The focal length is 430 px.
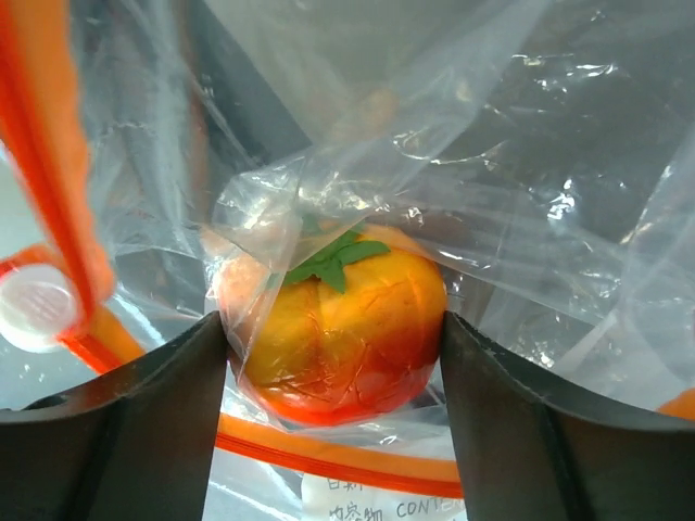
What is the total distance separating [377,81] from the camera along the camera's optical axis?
0.151 m

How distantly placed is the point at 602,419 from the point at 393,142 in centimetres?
11.4

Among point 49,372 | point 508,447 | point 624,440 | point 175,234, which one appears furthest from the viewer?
point 49,372

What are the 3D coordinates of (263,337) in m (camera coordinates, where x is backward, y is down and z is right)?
(-0.119, 0.020, -0.024)

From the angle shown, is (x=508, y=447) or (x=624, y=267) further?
(x=624, y=267)

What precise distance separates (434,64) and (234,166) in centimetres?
9.6

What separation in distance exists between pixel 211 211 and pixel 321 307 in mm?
102

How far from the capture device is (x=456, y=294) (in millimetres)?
165

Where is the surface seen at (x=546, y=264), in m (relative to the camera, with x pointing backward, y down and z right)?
(-0.152, 0.000, 0.071)

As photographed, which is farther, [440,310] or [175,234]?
[175,234]

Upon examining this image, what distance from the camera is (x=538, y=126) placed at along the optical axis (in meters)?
0.136

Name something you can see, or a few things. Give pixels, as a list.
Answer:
- film-veiled red-orange tomato (337, 315)

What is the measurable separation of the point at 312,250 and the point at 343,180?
0.139ft

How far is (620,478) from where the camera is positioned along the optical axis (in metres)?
0.055

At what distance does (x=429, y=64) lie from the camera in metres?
0.141

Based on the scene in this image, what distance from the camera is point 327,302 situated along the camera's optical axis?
0.400 feet

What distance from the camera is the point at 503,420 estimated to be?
0.091 metres

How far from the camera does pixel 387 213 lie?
15.6cm
